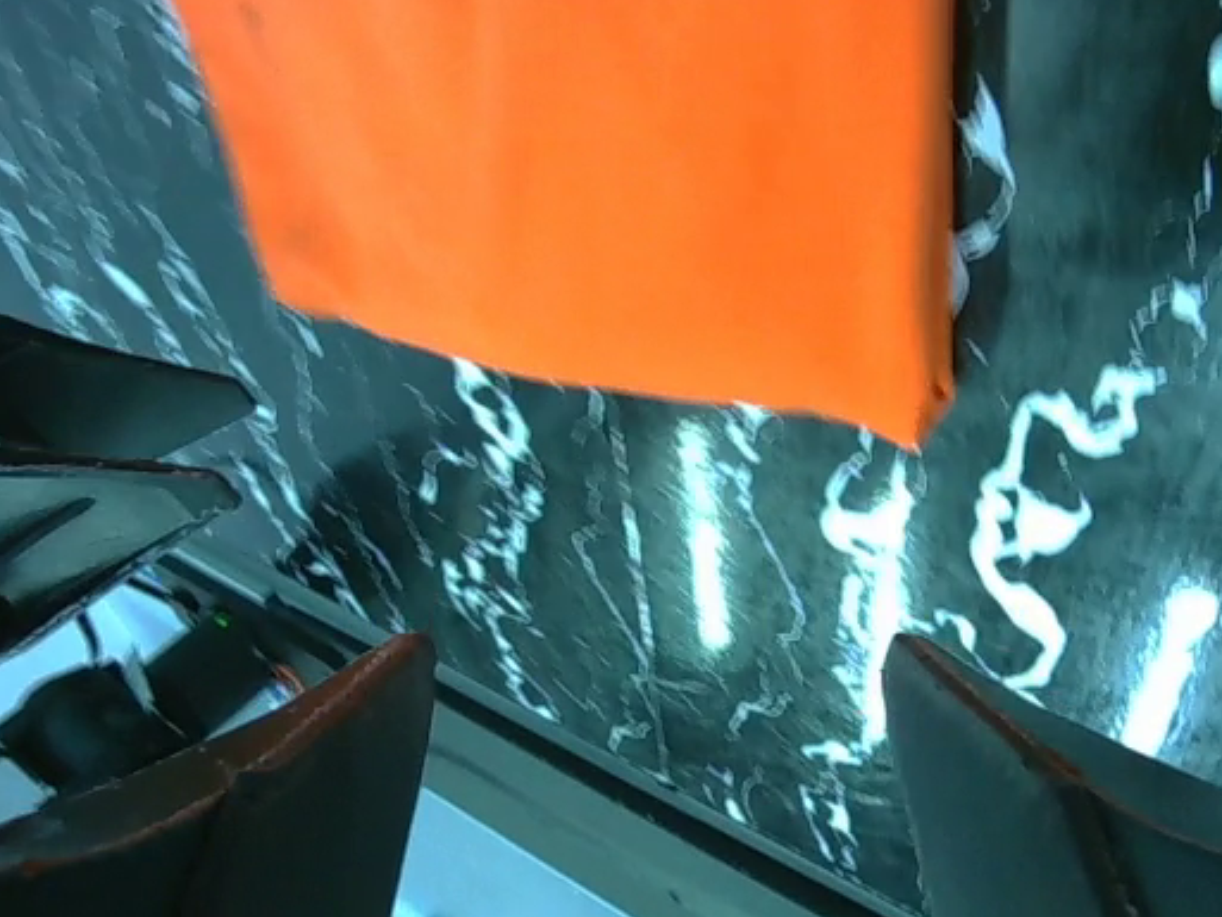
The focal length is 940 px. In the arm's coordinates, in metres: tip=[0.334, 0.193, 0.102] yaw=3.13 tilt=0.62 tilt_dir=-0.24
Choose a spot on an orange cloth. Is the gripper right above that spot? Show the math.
Orange cloth: pixel (653, 172)
Going straight down, the gripper lands at: (851, 433)
Offset right in the image ≈ -0.048 m
Offset up in the image ≈ 0.044 m
Image right, in the arm's axes = (cos(yaw), sin(yaw)) = (cos(3.13), sin(3.13)) = (-1.000, 0.012)
Image up, in the arm's axes = (-sin(yaw), cos(yaw)) = (-0.012, -1.000)
Move = offset right × image right + offset up × image up = -0.048 × (-1.000, 0.012) + 0.044 × (-0.012, -1.000) = (0.047, -0.045) m
New position = tip + move = (0.334, 0.193) + (0.047, -0.045) = (0.381, 0.148) m
Distance to move = √(0.047² + (-0.045)²) = 0.065 m
Lined up (within 0.02 m)? 0.065 ≥ 0.02, so no
